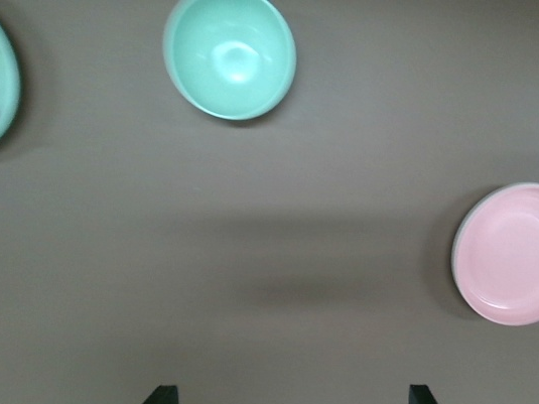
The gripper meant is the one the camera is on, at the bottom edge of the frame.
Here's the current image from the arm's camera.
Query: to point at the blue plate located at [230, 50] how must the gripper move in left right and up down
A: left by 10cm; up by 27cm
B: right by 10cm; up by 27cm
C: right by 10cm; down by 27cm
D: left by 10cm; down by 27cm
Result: A
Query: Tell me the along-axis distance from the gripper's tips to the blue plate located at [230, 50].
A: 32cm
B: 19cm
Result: A
